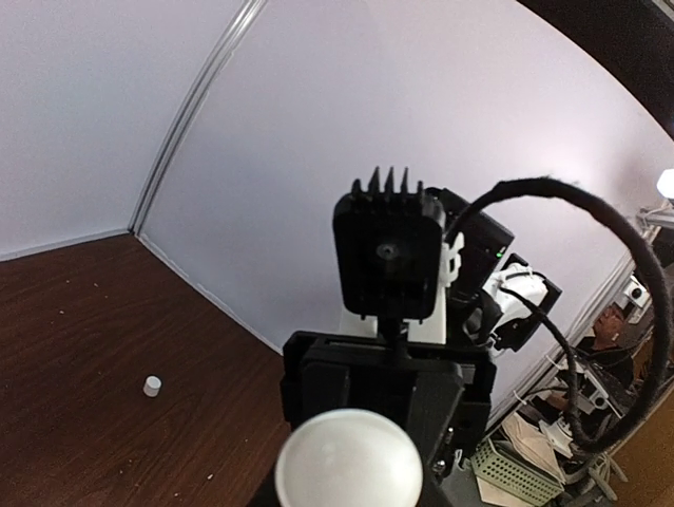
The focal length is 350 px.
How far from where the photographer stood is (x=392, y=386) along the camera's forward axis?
0.140m

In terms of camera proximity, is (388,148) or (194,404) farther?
(388,148)

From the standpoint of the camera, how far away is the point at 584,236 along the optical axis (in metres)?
0.627

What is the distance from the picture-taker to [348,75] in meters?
0.685

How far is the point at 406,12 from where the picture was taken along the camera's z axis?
2.078 feet

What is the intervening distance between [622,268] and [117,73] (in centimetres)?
110.0

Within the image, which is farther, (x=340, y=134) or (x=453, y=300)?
(x=340, y=134)

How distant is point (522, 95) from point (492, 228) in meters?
0.592

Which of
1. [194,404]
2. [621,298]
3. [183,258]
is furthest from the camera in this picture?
[183,258]

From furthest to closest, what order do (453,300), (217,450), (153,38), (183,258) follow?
1. (183,258)
2. (153,38)
3. (217,450)
4. (453,300)

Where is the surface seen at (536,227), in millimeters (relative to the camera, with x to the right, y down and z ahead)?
(409, -56, 652)

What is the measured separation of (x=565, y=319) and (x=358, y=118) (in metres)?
0.626

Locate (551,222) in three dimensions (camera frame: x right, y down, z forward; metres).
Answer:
(0.441, -0.067, 0.642)

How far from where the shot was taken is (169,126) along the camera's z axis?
75.8 cm

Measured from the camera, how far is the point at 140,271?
699 millimetres

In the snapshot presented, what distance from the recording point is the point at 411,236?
0.366 feet

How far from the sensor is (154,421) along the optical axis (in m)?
0.425

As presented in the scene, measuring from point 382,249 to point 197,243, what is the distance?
2.601ft

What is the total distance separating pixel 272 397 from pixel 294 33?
76.5cm

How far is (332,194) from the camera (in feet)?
2.411

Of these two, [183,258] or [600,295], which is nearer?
[600,295]

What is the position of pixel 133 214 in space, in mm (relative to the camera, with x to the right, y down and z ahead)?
(-531, -103, 823)

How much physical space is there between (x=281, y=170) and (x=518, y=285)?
548mm
